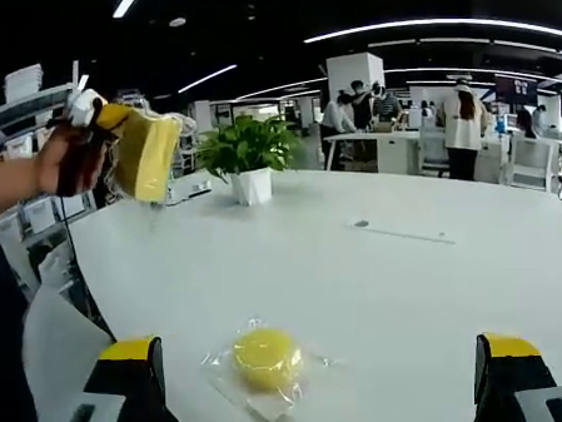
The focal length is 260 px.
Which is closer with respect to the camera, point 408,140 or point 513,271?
point 513,271

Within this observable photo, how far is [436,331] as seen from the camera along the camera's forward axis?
288mm

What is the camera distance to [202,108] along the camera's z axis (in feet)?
19.466

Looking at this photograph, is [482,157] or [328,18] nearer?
[482,157]

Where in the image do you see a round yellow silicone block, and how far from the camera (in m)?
(268,360), 0.264 m

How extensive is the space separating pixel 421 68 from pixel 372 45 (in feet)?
5.391

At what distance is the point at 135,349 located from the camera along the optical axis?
87 millimetres

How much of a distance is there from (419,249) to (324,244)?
21.4 centimetres

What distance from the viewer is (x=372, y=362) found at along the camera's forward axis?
27.1 cm

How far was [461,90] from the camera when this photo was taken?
1.959 meters

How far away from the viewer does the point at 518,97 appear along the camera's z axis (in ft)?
6.085

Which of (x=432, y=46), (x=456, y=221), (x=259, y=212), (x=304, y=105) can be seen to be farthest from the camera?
(x=304, y=105)

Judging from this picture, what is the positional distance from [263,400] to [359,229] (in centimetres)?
48.5

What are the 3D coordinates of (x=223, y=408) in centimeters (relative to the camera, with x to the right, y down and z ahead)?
(-7.7, 22.7, 23.9)

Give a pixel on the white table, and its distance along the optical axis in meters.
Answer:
(443,304), 0.330 meters

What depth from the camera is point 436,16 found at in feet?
8.157

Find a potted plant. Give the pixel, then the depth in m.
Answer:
[249,152], 0.869 m

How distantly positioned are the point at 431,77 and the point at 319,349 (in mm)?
7263

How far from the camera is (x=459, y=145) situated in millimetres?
2090

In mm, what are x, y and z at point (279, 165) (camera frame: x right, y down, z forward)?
(-6, -157, 914)
